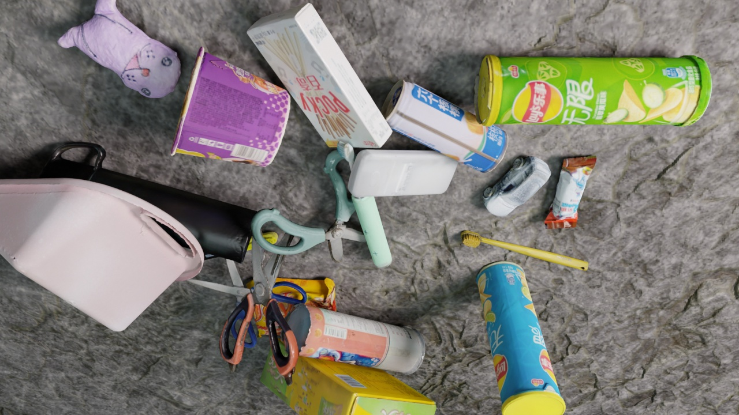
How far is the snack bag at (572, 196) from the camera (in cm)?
65.0
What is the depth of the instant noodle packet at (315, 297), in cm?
78.1
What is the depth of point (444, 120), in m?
0.548
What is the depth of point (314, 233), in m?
0.631
